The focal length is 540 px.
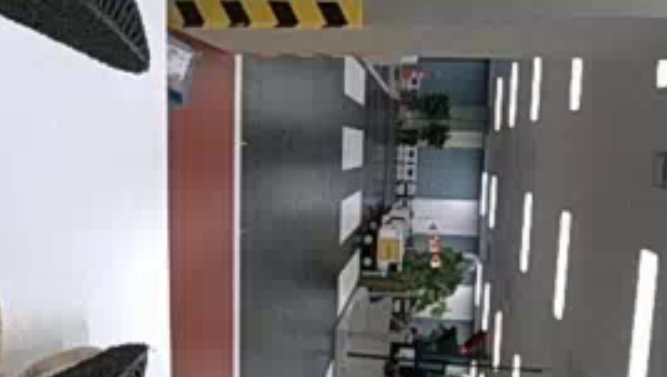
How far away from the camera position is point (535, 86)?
8299 mm

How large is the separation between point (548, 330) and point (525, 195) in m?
2.675

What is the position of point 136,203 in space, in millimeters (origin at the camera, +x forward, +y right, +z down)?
(527, -188, 15)

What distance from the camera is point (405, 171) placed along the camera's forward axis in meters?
12.675

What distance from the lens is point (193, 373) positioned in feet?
8.900

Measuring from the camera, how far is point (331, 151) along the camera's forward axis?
19.826ft

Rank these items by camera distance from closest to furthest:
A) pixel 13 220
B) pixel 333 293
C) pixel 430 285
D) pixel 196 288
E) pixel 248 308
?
1. pixel 13 220
2. pixel 196 288
3. pixel 248 308
4. pixel 333 293
5. pixel 430 285

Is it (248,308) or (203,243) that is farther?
(248,308)

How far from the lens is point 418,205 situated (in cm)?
1262.0

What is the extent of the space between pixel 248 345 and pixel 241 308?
32.4 centimetres

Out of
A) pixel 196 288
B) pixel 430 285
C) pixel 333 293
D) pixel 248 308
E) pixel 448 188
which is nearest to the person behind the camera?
pixel 196 288

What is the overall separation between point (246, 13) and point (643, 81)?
338.7cm

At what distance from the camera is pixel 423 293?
9062 millimetres

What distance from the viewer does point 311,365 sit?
5321 mm

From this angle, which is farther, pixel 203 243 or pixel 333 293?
pixel 333 293

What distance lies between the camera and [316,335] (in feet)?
18.218

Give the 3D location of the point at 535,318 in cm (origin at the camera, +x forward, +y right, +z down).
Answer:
(742.6, 286.0, 183.8)

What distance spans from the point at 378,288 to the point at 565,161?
371.8 cm

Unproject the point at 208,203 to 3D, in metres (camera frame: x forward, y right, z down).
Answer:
(2.841, -0.642, 0.080)

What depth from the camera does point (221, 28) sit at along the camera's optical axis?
2199 mm

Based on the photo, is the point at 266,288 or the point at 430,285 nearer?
the point at 266,288

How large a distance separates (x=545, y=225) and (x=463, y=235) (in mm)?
5315

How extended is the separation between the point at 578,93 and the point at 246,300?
4.500 metres
